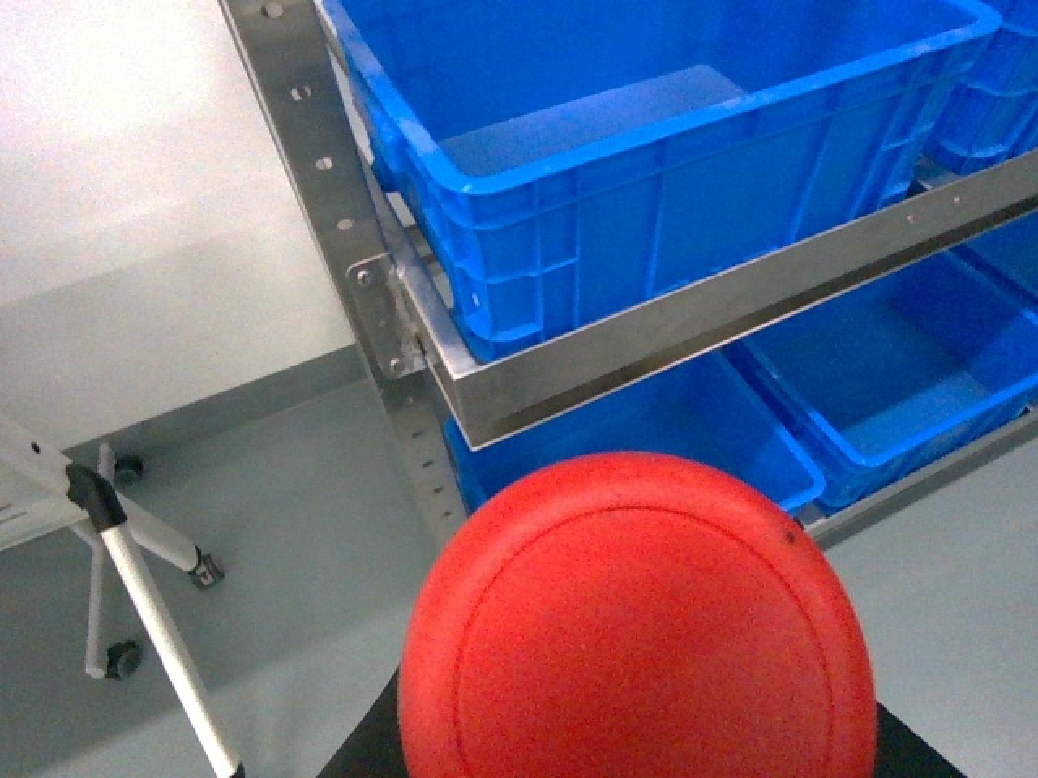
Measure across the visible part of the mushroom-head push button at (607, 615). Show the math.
Physical span ≈ 5.3 cm
Opposite edges: (412, 615), (855, 615)
Span in pixels = 855 - 412 = 443 px
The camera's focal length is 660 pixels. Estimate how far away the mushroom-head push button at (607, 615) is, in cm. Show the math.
Distance = focal length * physical span / span in pixels = 660 * 5.3 / 443 = 7.9 cm
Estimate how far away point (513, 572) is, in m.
0.078
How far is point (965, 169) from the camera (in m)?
0.587
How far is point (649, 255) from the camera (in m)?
0.474
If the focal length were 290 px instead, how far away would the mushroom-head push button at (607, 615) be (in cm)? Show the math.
Distance = focal length * physical span / span in pixels = 290 * 5.3 / 443 = 3.5 cm
